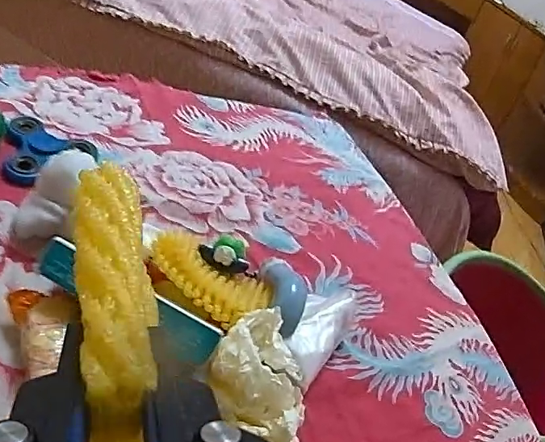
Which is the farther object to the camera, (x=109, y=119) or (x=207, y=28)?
(x=207, y=28)

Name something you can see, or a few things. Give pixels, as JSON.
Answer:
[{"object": "yellow foam net", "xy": [112, 292]}]

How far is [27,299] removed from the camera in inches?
8.37

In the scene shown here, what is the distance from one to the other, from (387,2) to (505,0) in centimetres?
156.3

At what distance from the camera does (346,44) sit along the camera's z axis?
1.067 metres

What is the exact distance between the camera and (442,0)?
9.137 ft

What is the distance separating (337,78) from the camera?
2.979 ft

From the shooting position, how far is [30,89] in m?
0.376

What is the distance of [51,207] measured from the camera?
250 mm

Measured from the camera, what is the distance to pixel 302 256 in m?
0.361

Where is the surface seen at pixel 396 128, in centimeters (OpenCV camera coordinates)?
(23.1, -16.1, 87.1)

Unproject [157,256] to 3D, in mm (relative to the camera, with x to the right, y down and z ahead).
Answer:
(-61, 19, 259)

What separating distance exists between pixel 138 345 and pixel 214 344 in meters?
0.122

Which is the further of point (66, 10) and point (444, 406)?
point (66, 10)

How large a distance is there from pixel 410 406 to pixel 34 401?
27.1cm

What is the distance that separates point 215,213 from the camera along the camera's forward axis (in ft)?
1.152

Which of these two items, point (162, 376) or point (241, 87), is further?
point (241, 87)

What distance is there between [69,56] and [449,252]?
871 millimetres
